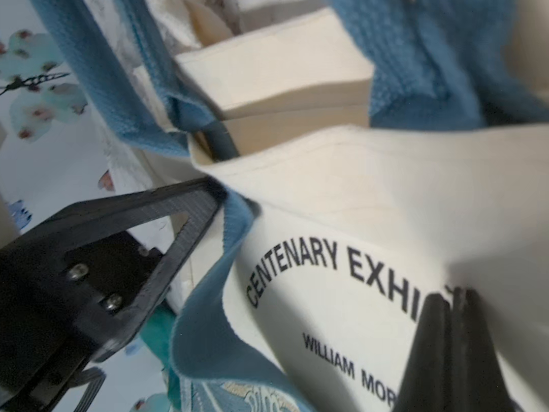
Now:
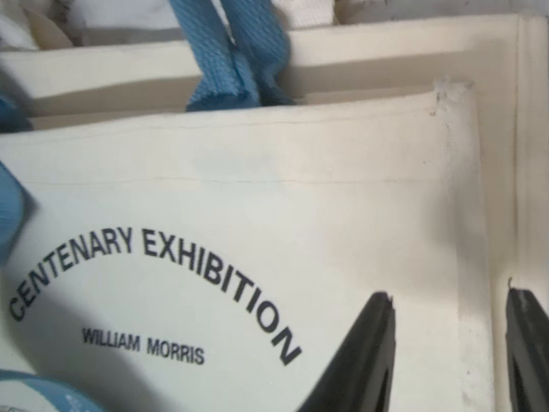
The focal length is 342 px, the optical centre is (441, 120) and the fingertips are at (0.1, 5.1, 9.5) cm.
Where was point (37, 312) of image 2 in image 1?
[266, 304]
